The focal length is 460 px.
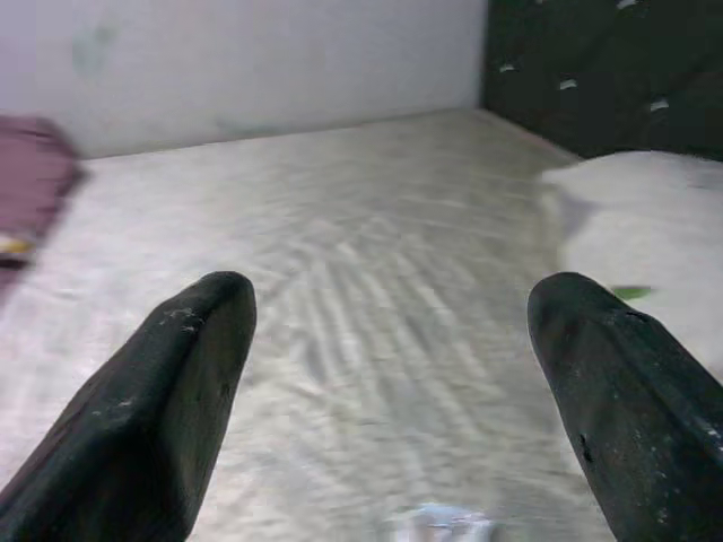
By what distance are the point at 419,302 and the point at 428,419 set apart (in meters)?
0.215

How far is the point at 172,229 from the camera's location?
913 millimetres

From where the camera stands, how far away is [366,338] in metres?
0.638

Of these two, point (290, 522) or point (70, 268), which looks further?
point (70, 268)

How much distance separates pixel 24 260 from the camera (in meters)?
0.835

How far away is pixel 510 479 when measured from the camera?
0.459 meters

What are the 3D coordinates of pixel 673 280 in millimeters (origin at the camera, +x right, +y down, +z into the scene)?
(331, 10, 490)

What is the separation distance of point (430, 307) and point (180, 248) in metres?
0.480

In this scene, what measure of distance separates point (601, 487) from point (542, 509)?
42.4 centimetres

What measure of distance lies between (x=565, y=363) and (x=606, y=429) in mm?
16

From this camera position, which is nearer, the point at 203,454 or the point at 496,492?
the point at 203,454

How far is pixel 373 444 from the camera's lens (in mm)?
499

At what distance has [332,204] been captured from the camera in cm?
97.7

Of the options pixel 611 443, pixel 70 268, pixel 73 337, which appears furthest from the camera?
pixel 70 268

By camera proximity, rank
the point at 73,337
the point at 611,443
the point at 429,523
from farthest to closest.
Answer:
1. the point at 73,337
2. the point at 429,523
3. the point at 611,443

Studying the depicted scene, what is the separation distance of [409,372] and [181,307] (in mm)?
528

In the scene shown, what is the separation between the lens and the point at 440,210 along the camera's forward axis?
937 millimetres

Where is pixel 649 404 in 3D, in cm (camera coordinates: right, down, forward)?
(3.9, 1.8, 6.2)

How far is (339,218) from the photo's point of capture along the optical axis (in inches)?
36.38

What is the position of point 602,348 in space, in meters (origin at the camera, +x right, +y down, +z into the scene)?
(0.038, 0.012, 0.073)

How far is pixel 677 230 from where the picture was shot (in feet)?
1.809

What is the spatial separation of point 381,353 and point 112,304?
0.440 m

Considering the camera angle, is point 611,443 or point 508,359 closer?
point 611,443
